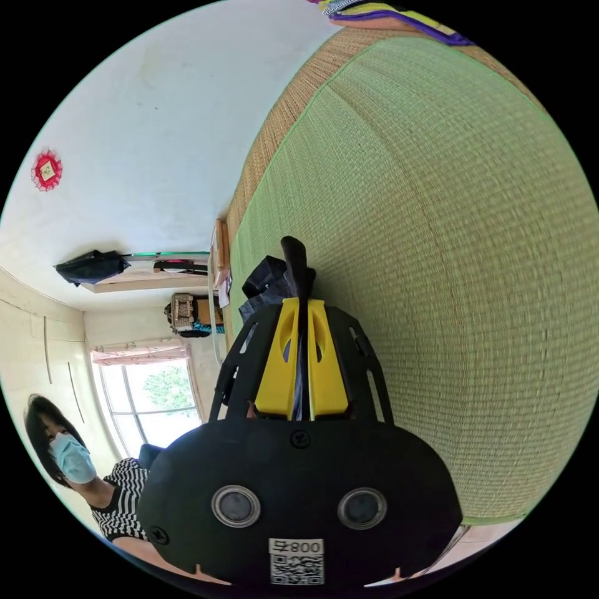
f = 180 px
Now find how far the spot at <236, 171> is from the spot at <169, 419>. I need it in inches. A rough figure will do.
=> 150 in
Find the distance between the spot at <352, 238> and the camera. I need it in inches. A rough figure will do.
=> 8 in
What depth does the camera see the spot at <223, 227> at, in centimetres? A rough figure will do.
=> 88 cm
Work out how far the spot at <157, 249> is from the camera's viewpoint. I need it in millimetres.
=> 1023 mm
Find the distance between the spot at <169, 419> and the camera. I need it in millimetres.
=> 2255 mm
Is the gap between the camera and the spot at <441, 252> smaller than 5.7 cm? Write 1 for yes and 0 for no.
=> 0
